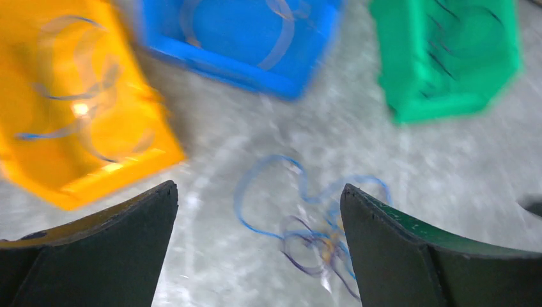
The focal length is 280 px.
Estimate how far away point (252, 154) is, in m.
0.315
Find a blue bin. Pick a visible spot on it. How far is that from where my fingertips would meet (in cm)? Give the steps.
Where the fingertips would meet: at (258, 187), depth: about 14.9 cm
Blue bin: at (251, 43), depth: about 31.1 cm
Forward = object depth - fingertip depth = 31.1 - 14.9 = 16.2 cm
Right of the fingertips: about -1.5 cm
Down from the fingertips: about -14.4 cm
Total distance = sqrt(forward^2 + right^2 + down^2) = sqrt(16.2^2 + (-1.5)^2 + (-14.4)^2) = 21.7 cm
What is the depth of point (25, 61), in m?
0.269
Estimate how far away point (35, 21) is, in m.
0.248
